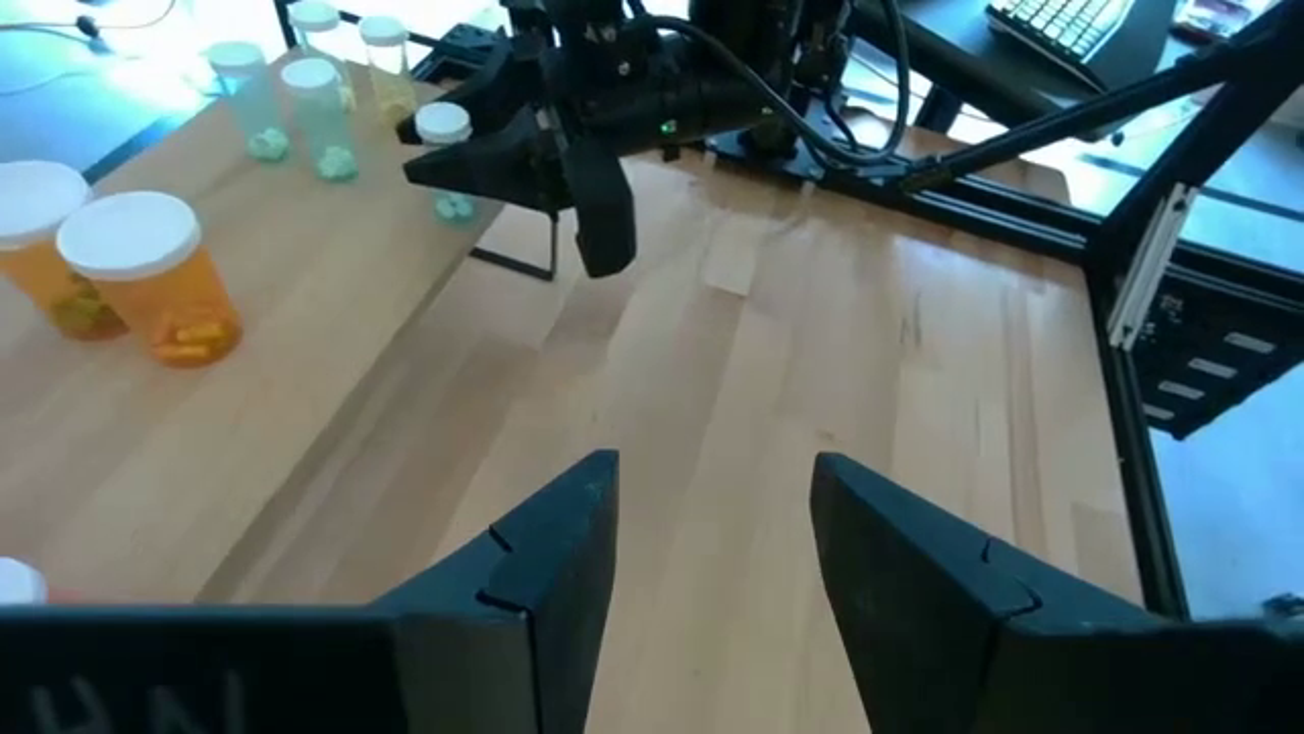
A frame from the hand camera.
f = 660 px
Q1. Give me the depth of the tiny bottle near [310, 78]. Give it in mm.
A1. About 326 millimetres from the camera.

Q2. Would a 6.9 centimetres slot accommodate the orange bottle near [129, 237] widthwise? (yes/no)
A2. Yes.

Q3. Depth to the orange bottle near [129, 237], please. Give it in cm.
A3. That's 24.6 centimetres.

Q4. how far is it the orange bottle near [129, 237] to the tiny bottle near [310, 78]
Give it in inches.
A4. Approximately 5.0 inches.

